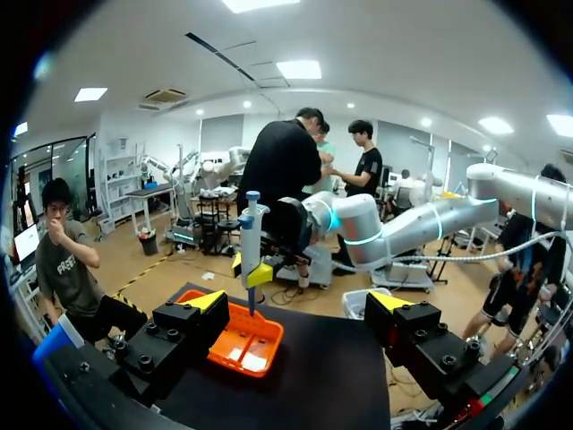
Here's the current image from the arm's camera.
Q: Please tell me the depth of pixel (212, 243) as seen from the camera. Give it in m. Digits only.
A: 2.426
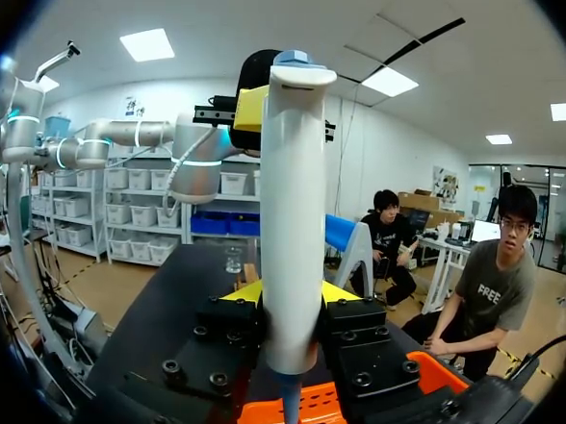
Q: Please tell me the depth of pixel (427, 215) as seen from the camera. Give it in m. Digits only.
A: 1.842
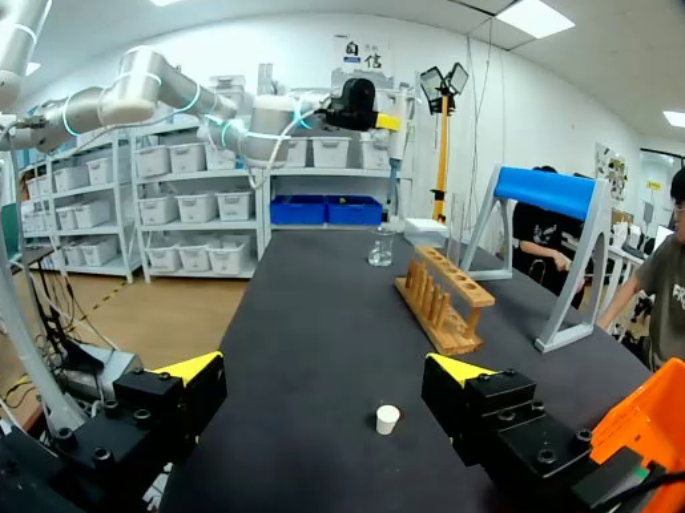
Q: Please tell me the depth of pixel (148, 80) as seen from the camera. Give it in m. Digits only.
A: 0.411
